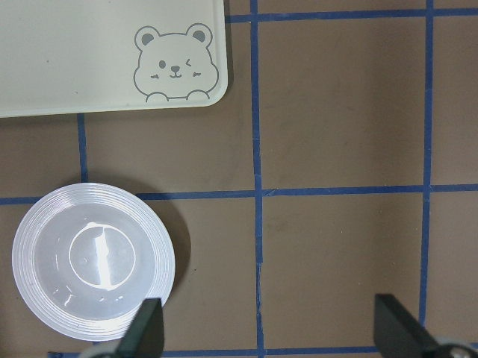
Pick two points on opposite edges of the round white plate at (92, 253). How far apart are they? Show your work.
Real size ~ 22.3 cm
Edge pixels: (29, 307), (153, 212)
Size in pixels = sqrt((153 - 29)**2 + (307 - 212)**2) = 156 px
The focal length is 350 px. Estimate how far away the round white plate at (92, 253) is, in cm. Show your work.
Distance from the camera = focal length * real size / size in pixels = 350 * 22.3 / 156 = 50.0 cm
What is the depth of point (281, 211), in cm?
49.6
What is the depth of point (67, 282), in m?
0.498
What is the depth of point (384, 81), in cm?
47.5
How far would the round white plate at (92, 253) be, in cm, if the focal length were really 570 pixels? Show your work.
Distance from the camera = focal length * real size / size in pixels = 570 * 22.3 / 156 = 81.5 cm
